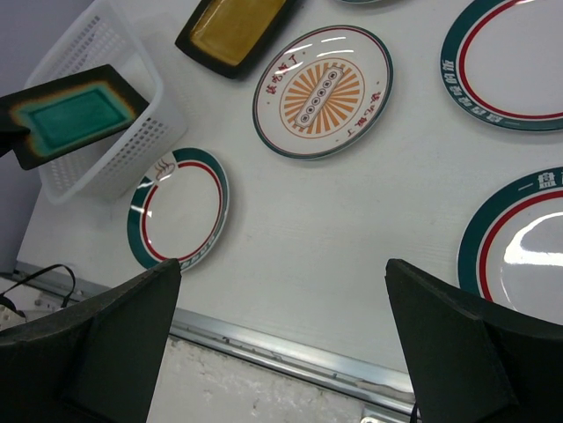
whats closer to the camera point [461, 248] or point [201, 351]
point [461, 248]
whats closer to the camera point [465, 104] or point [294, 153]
point [465, 104]
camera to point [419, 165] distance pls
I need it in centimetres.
about 39.3cm
